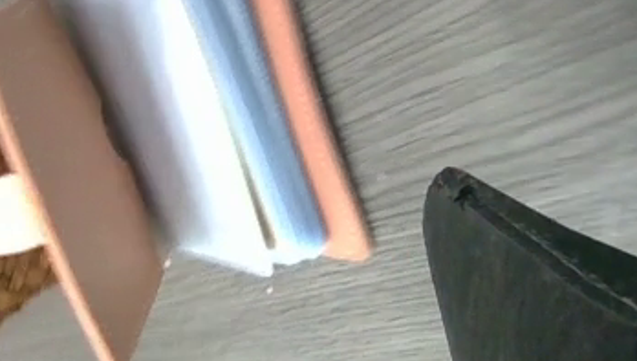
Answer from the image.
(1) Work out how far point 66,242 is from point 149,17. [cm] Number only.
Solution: 6.6
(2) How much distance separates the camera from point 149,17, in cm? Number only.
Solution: 21.5
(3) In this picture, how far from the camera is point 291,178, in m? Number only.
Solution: 0.230
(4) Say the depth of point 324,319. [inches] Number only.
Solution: 10.9
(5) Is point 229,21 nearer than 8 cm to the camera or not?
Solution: no
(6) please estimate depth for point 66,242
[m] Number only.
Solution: 0.212
